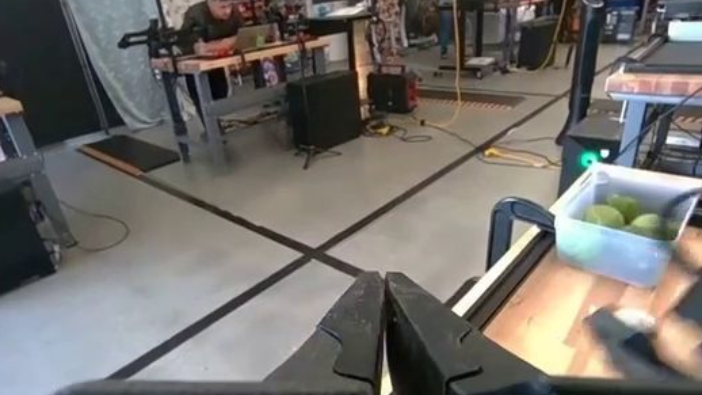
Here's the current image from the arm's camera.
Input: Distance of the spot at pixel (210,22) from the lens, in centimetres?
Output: ~355.7 cm
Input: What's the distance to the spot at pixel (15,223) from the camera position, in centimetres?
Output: ~214.6 cm
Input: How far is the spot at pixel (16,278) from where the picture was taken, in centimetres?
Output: ~218.4 cm
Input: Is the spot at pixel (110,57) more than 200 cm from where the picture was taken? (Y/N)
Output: Y
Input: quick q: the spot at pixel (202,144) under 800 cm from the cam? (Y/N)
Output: Y
